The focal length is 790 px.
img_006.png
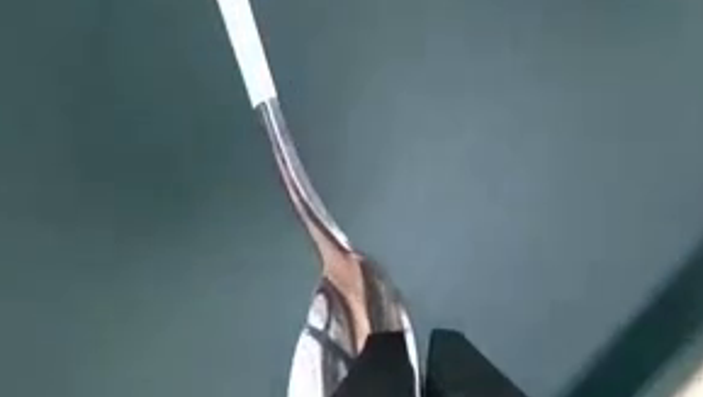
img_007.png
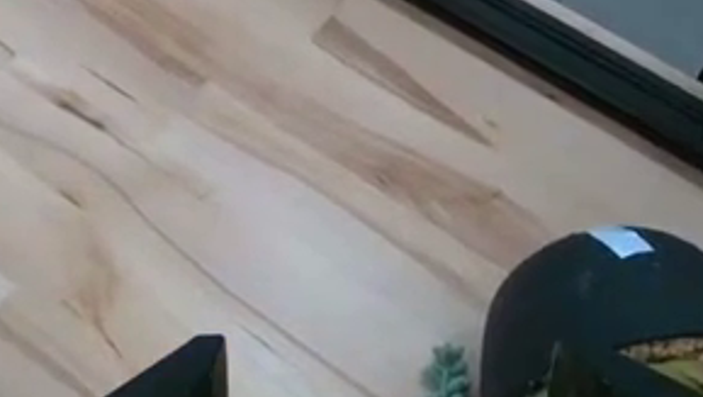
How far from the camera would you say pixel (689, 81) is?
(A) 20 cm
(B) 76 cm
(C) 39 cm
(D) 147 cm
(C)

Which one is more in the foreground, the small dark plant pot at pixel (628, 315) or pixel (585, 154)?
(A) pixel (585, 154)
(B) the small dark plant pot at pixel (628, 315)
(B)

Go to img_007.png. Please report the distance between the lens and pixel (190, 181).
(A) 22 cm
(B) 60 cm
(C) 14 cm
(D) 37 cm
(D)

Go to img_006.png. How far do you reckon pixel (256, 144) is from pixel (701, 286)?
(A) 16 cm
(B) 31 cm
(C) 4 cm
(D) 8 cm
(A)

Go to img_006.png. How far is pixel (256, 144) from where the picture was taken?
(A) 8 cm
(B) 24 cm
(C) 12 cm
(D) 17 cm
(B)

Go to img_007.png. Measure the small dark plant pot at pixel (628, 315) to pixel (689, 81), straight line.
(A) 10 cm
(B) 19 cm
(B)

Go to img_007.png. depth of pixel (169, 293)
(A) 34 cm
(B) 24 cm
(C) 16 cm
(A)

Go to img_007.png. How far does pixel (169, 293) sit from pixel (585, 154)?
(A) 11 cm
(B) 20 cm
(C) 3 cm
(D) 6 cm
(B)

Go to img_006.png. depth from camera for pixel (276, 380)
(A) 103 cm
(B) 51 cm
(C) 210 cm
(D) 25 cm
(D)

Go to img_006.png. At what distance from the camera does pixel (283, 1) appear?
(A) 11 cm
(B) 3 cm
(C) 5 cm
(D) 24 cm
(D)

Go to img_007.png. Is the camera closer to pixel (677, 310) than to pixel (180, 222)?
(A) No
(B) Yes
(B)

